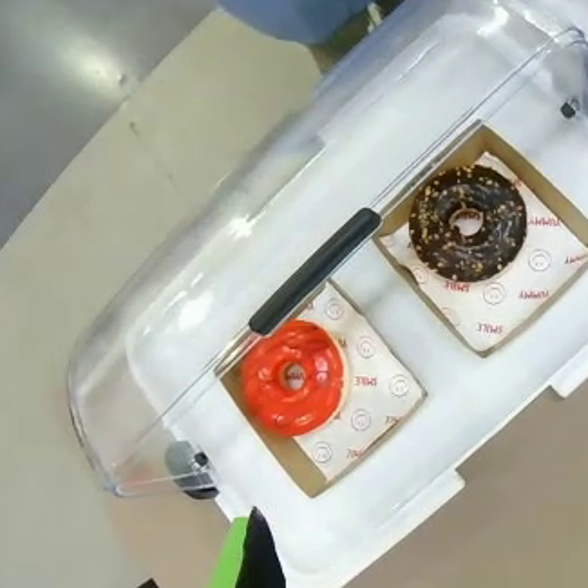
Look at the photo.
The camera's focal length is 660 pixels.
Suppose the robot spins its wrist half a turn around the camera's viewing axis. Would the red donut seen at [292, 404] then appear left or right of the chocolate donut seen at [473, 190]?
Answer:
right
In standard image coordinates, is the x value of the paper box seen at [485, 313] greater than half the image width?
Answer:
yes
Is the red donut seen at [292, 404]'s pixel column index in the image higher than the chocolate donut seen at [473, 190]'s?
Answer:
no
